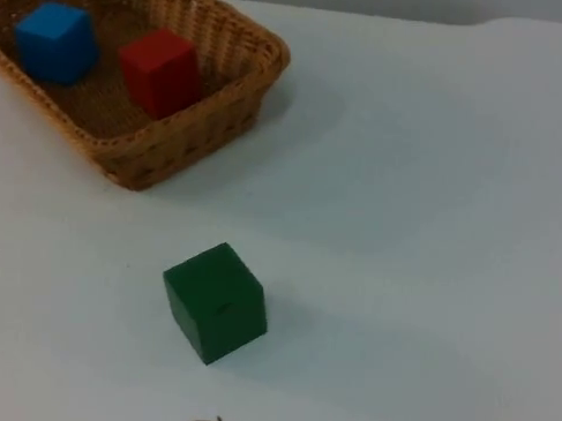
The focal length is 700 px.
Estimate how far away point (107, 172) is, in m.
0.56
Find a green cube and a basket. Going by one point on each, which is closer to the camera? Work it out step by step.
Green cube: at (215, 302), depth ~ 43.3 cm
Basket: at (174, 156), depth ~ 56.6 cm
Comparison: 43.3 < 56.6
Closer: green cube
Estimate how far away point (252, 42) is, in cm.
60.3
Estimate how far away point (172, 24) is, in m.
0.69
